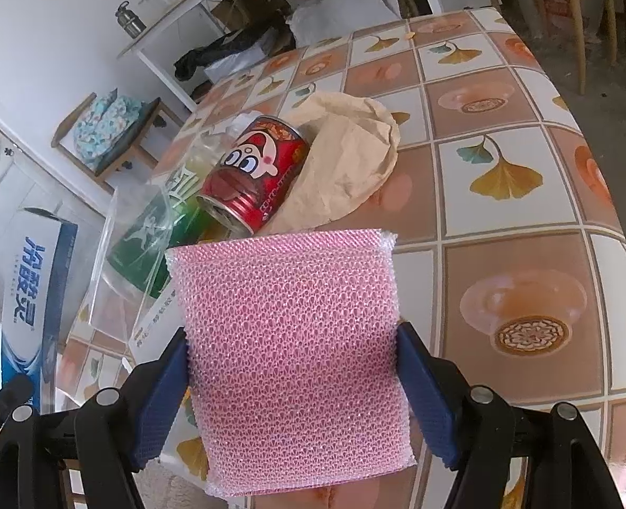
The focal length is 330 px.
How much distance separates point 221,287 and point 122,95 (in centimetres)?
190.7

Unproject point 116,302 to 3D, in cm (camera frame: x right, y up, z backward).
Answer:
(-18.6, -4.7, -26.7)

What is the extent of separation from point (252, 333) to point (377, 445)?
0.063m

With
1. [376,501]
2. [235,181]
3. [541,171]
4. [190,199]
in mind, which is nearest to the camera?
[376,501]

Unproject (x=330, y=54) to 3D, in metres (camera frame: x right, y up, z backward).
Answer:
(0.032, 0.316, -0.447)

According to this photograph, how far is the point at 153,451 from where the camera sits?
0.066 metres

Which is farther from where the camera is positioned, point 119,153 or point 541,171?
point 119,153

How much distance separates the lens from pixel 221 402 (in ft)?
0.328

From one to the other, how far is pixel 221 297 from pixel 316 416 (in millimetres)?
53

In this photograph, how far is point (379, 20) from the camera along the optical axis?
45.75 inches

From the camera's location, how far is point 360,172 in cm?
23.5

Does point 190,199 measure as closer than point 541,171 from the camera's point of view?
No

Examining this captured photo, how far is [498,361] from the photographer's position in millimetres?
140

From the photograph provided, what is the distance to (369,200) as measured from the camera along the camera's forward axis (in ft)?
0.798

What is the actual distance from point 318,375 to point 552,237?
0.158 meters

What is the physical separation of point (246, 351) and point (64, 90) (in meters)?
1.940

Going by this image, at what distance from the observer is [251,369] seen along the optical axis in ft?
0.336

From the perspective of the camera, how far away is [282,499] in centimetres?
14.8

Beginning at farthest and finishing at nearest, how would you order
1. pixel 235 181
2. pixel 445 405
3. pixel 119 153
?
1. pixel 119 153
2. pixel 235 181
3. pixel 445 405

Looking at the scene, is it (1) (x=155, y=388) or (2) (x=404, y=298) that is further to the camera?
(2) (x=404, y=298)

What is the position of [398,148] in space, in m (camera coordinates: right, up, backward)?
(0.073, 0.090, -0.260)

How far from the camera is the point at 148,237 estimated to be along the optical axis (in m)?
0.268

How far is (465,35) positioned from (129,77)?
1893 millimetres
